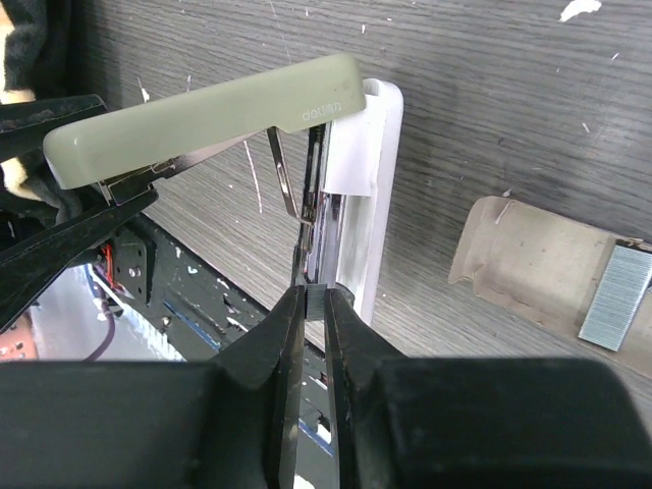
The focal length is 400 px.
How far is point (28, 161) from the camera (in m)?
0.29
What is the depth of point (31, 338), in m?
0.71
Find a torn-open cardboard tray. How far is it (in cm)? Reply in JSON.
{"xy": [531, 260], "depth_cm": 15.3}
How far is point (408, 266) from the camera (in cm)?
19.0
